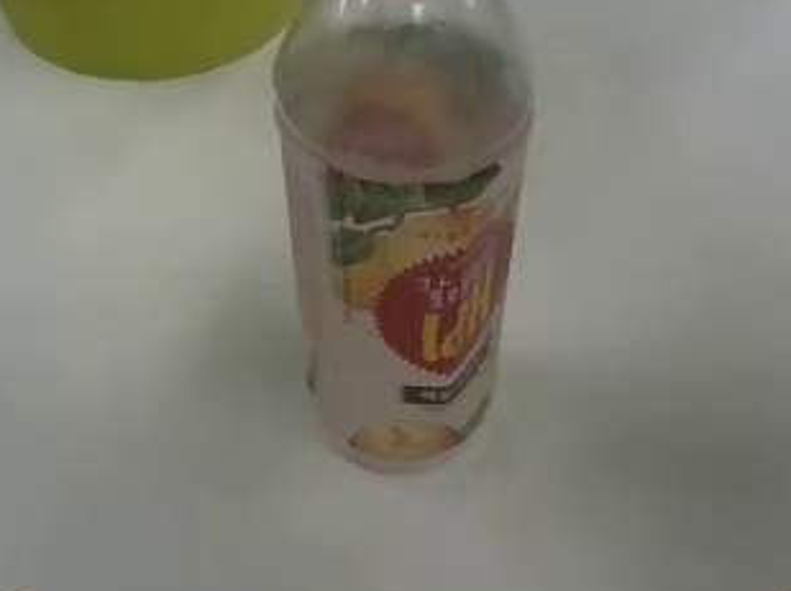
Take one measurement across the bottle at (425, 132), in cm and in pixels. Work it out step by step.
Actual size ≈ 6.1 cm
Endpoints: (286, 148), (528, 121)
Size in pixels = √((528 − 286)² + (148 − 121)²) = 244 px
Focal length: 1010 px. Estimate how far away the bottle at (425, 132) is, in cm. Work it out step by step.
Depth = focal length × actual size ÷ size in pixels = 1010 × 6.1 ÷ 244 = 25.2 cm
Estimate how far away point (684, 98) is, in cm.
47.8
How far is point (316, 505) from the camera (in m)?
0.347
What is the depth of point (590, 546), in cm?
33.9
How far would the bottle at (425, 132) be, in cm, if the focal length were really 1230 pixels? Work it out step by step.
Depth = focal length × actual size ÷ size in pixels = 1230 × 6.1 ÷ 244 = 30.8 cm
